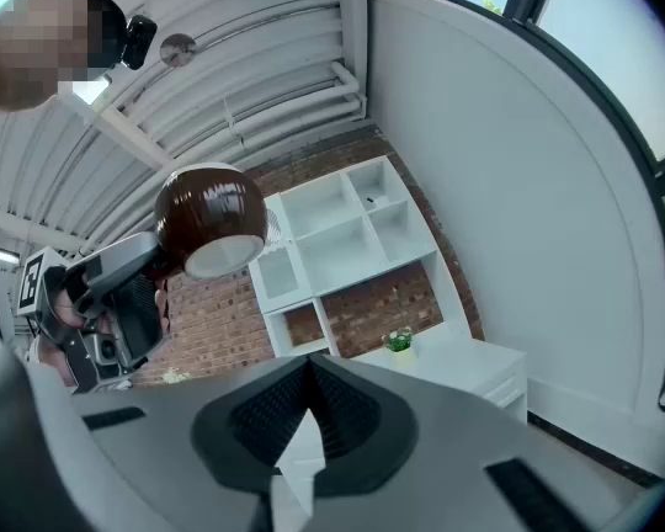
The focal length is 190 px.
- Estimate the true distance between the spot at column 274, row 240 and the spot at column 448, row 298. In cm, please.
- 104.7 centimeters or so.
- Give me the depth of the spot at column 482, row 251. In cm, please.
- Around 99.8 centimeters.
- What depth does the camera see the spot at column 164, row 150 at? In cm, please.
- It's 111.4 centimeters away.
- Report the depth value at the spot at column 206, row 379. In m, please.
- The depth is 0.065 meters.
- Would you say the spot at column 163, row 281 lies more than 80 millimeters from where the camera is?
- yes
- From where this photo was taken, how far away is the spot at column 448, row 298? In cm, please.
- It's about 98.6 centimeters away.
